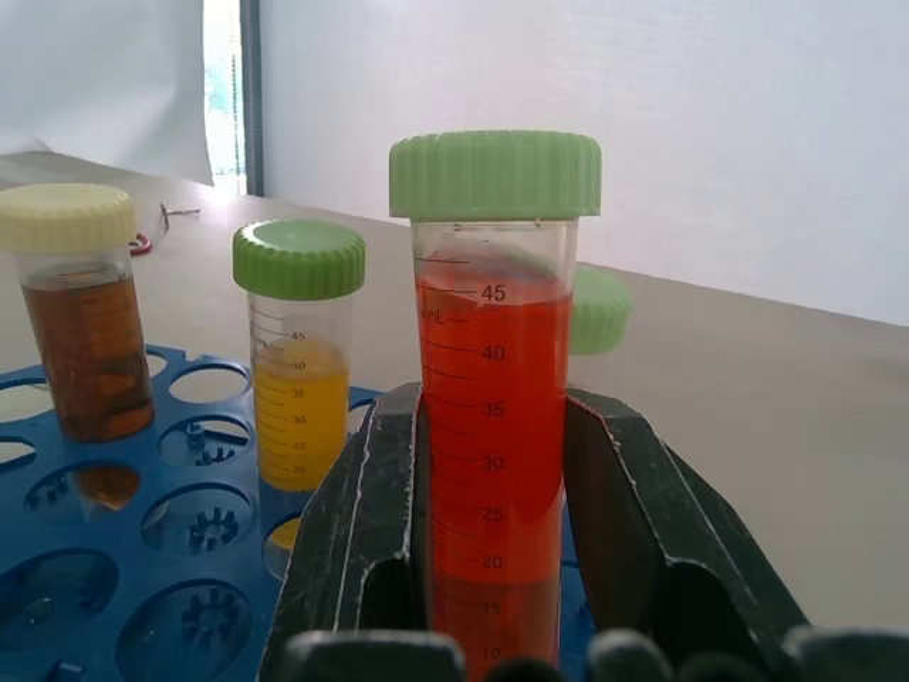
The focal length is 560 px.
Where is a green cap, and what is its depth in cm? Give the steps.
Position in the image: (487, 174)
Edges: (389, 176), (600, 176)
Apparent span = 600 − 389 = 211 px
Real span ≈ 3.1 cm
Depth = focal length × real span / apparent span = 560 × 3.1 / 211 = 8.2 cm
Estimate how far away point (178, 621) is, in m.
0.127
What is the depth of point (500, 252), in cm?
8.1
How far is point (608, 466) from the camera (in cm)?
7.6
